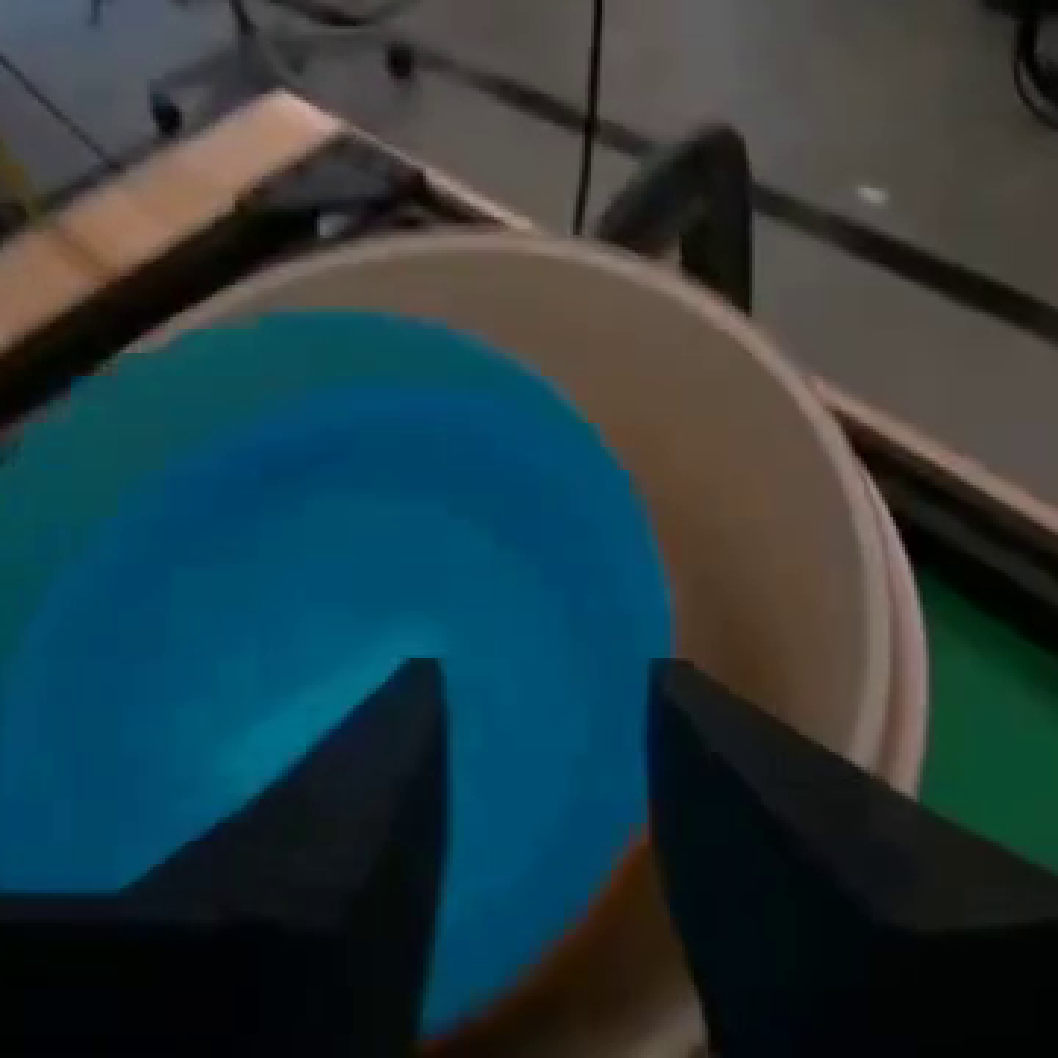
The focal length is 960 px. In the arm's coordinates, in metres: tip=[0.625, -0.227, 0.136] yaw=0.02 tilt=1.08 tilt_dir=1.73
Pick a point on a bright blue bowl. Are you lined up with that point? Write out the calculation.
Bright blue bowl: at (312, 504)
Where the gripper would land if lowered straight down: (589, 824)
Offset right in the image ≈ -0.047 m
Offset up in the image ≈ 0.066 m
Image right, in the arm's axes = (cos(yaw), sin(yaw)) = (cos(0.02), sin(0.02)) = (1.000, 0.020)
Image up, in the arm's axes = (-sin(yaw), cos(yaw)) = (-0.020, 1.000)
Move = offset right × image right + offset up × image up = -0.047 × (1.000, 0.020) + 0.066 × (-0.020, 1.000) = (-0.048, 0.065) m
Target = tip + move = (0.625, -0.227) + (-0.048, 0.065) = (0.577, -0.162) m
Distance to move = √((-0.048)² + 0.065²) = 0.081 m
Lined up (within 0.02 m)? 0.081 ≥ 0.02, so no
